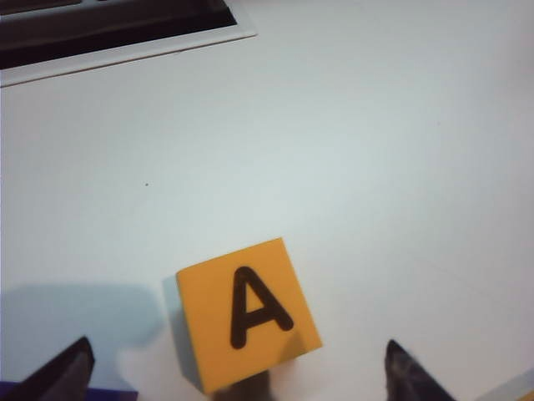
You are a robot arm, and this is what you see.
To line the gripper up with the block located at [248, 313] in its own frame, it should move 0.1 inches to the left and 1.4 inches down.
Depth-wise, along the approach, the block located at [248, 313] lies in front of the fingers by 1.9 inches.
